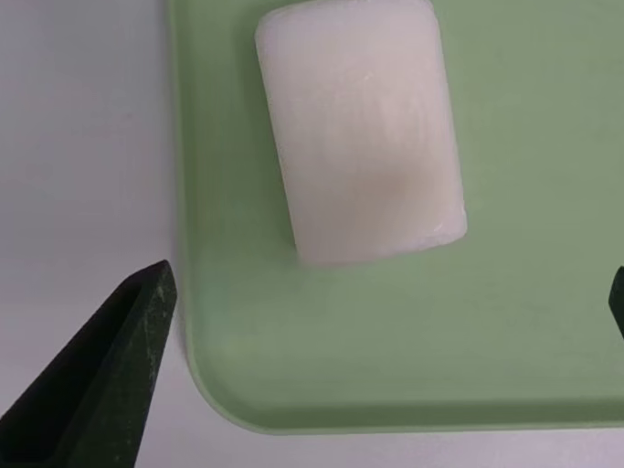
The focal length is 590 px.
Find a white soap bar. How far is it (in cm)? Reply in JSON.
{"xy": [359, 126], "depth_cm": 19.2}
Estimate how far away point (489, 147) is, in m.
0.223
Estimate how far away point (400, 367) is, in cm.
23.6
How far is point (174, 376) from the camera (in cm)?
23.5
